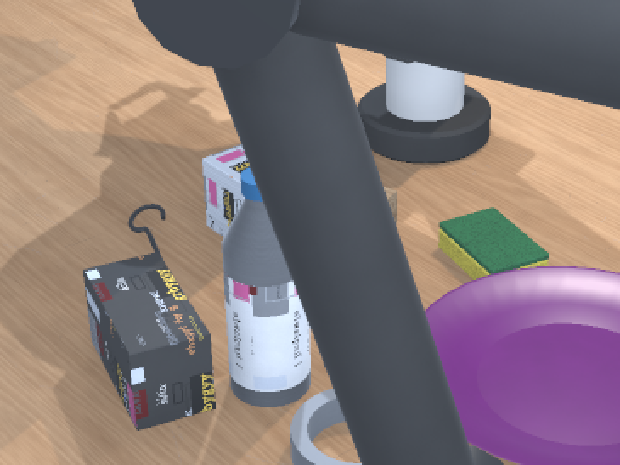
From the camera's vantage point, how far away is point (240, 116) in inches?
25.48

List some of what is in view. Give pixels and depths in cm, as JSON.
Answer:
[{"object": "bottle", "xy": [262, 309], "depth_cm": 99.7}]

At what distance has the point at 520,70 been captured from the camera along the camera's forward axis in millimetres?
591

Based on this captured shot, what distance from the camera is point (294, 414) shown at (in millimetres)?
998

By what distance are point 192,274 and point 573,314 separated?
331 millimetres

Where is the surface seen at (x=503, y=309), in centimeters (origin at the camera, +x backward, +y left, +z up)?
(-112.8, -16.0, -6.4)

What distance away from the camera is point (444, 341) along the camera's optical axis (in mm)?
1086

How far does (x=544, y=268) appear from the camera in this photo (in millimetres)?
1156

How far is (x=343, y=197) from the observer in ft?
2.160

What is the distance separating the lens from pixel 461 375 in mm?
1059

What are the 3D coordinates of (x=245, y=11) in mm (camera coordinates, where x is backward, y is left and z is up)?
(-598, 28, 97)

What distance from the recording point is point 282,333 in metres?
1.011
